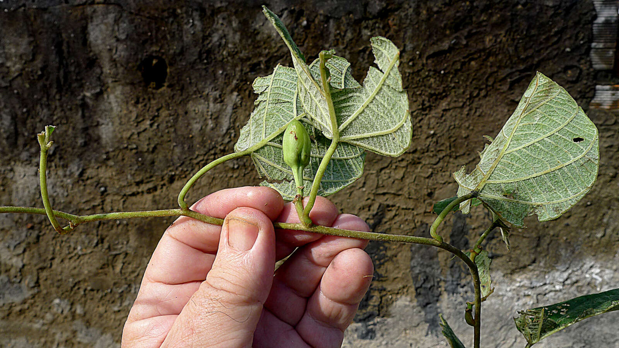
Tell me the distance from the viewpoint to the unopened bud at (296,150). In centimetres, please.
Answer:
about 34.5 cm
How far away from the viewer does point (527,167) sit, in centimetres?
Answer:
about 36.2 cm
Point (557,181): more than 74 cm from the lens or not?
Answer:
no
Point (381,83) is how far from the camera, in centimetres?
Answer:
about 33.2 cm
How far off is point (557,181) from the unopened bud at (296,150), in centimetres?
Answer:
about 21.4 cm
